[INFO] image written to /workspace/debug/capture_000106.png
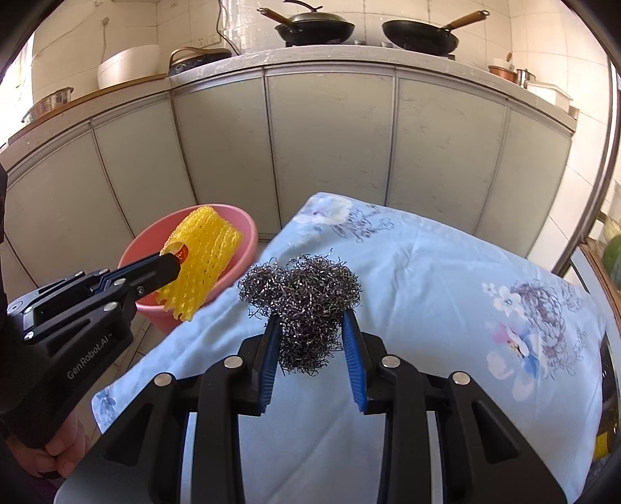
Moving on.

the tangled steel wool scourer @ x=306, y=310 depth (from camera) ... 116 millimetres
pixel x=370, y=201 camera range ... 816 millimetres
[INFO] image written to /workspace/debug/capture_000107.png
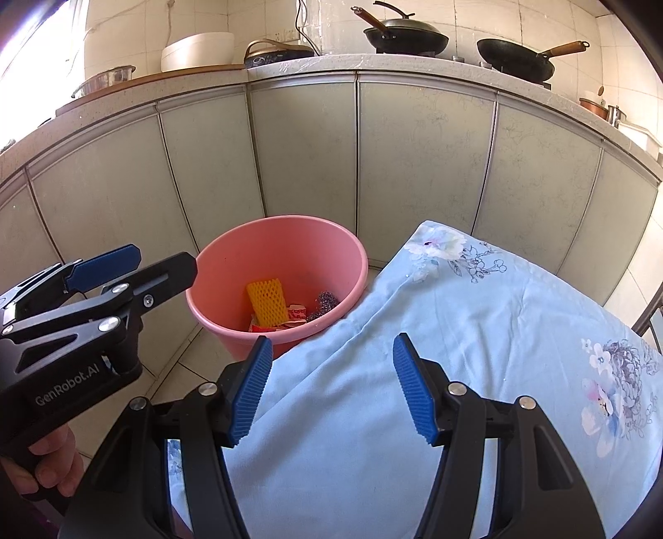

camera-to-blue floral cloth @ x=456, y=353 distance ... 208 millimetres
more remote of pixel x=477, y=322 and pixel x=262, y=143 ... pixel x=262, y=143
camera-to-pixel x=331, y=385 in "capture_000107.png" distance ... 189 millimetres
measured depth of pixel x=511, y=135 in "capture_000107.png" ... 497 millimetres
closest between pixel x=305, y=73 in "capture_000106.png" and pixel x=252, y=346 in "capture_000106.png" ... pixel x=252, y=346 in "capture_000106.png"
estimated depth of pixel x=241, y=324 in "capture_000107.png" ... 397 millimetres
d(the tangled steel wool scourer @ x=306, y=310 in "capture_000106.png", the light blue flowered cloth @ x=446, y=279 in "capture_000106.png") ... 209 millimetres
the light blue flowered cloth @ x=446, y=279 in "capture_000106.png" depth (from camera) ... 249 millimetres
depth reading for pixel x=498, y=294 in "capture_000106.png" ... 224 millimetres
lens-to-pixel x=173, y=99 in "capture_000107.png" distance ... 436 millimetres
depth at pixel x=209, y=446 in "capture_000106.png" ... 40 millimetres
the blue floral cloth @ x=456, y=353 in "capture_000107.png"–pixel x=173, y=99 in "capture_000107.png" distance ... 760 millimetres
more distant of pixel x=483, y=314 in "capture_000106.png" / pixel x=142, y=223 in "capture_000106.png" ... pixel x=142, y=223 in "capture_000106.png"
